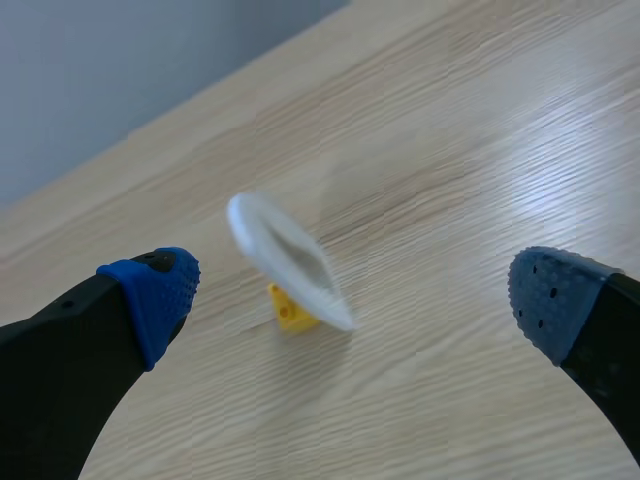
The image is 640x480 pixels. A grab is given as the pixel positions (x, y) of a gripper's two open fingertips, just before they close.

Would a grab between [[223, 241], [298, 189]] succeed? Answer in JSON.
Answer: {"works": true}

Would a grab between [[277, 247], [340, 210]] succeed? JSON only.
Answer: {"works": false, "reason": "finger_hits_object"}

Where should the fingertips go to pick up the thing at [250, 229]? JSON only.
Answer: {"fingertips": [[223, 257], [316, 212]]}

